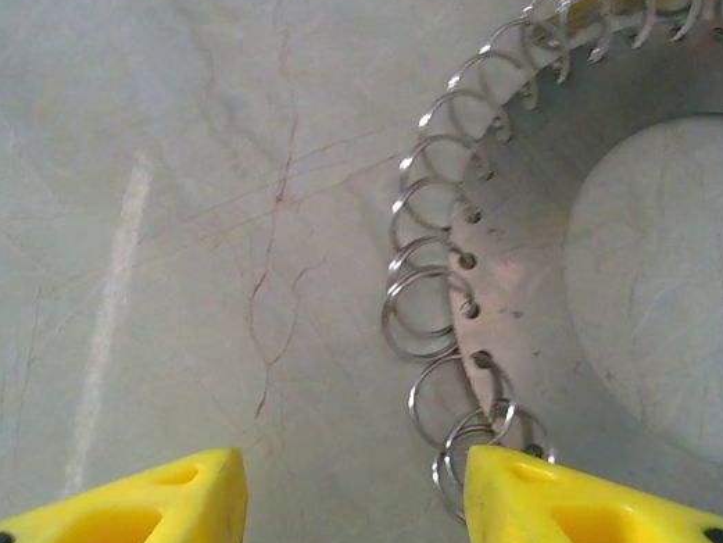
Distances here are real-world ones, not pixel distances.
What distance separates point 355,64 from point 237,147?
3.8 cm

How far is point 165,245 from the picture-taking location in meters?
0.131

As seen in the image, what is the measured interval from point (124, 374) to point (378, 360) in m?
0.059

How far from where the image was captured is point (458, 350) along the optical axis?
0.128m

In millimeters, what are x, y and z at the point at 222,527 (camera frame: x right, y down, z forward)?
(-20, 37, 78)

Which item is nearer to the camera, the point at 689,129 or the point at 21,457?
the point at 21,457

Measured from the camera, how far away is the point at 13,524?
0.215 feet

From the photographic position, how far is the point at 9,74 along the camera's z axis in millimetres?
139

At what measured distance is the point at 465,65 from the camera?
143 mm

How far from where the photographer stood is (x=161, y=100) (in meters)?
0.139

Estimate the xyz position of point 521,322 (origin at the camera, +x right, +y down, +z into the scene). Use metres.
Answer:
(0.038, 0.012, 0.130)

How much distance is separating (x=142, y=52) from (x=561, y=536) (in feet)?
0.469

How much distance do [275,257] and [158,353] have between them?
0.115 feet

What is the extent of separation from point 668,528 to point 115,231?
0.124 m

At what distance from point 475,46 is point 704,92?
0.198 ft

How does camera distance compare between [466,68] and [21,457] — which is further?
[466,68]

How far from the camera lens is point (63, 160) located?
134mm

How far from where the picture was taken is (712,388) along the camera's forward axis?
0.128 m

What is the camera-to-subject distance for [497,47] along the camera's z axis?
0.474 ft

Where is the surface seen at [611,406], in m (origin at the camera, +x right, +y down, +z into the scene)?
(0.057, 0.031, 0.126)
